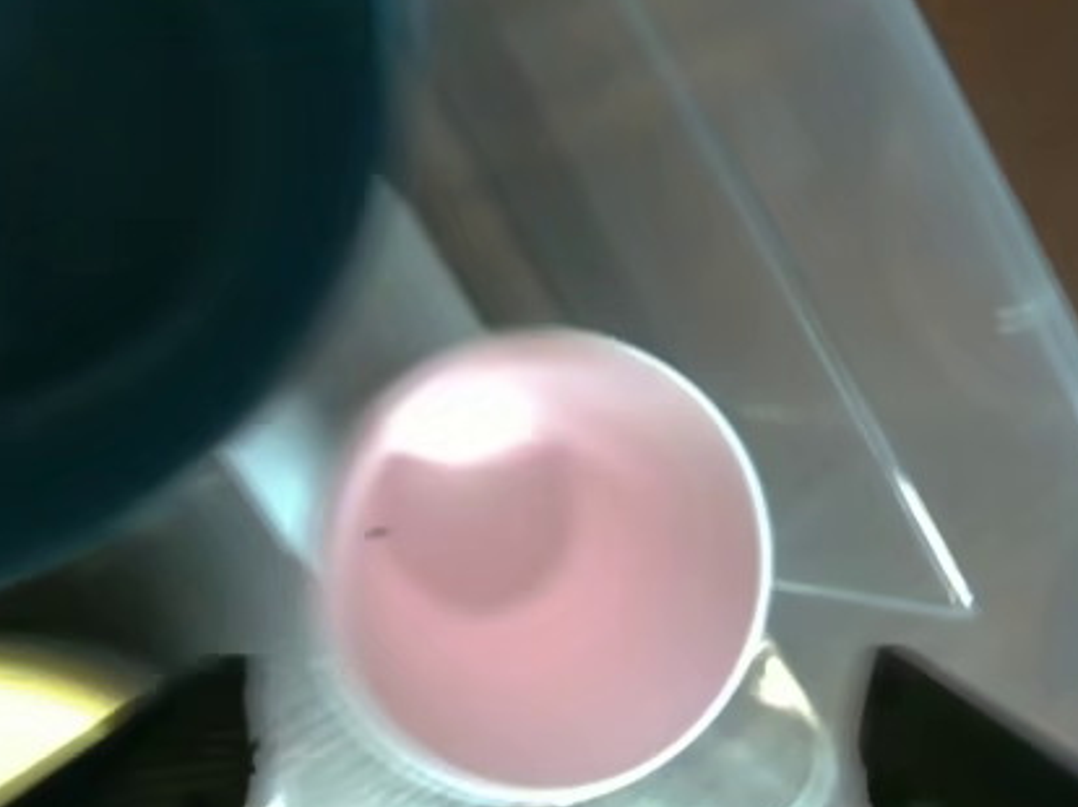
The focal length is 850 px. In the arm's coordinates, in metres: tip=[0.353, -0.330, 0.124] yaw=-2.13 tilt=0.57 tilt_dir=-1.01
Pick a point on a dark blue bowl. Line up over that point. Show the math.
Dark blue bowl: pixel (42, 123)
Going straight down, the gripper lands at: (399, 550)
Error right in the image ≈ -0.081 m
Error up in the image ≈ 0.095 m
Image right, in the arm's axes = (cos(yaw), sin(yaw)) = (cos(-2.13), sin(-2.13)) = (-0.531, -0.848)
Image up, in the arm's axes = (-sin(yaw), cos(yaw)) = (0.848, -0.531)
Move = error right × image right + error up × image up = -0.081 × (-0.531, -0.848) + 0.095 × (0.848, -0.531) = (0.124, 0.018) m
Target = tip + move = (0.353, -0.330) + (0.124, 0.018) = (0.477, -0.312) m
Distance to move = √(0.124² + 0.018²) = 0.125 m
Already lined up (within 0.02 m)? 0.125 ≥ 0.02, so no
